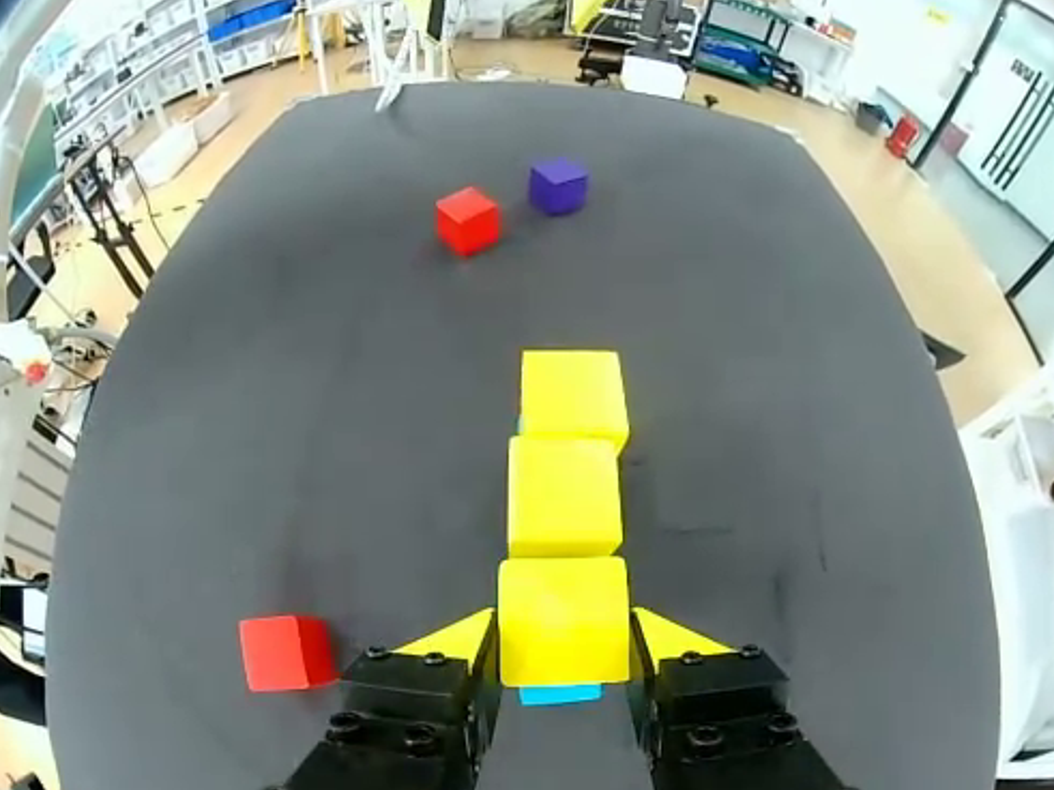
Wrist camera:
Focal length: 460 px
If this image were shown on a transparent display and viewed from its front, is the red cube at (288,657) to the left or right of the yellow cube at (563,606)?
Answer:
left
Using column numbers that increase to the right, is the column of the purple cube at (559,181) the bigger number compared with the red cube at (288,657)?
Answer:
yes
In top-left-origin pixel coordinates, is the y of the purple cube at (559,181) minus the y of the red cube at (288,657) negative or positive?
Answer:
negative
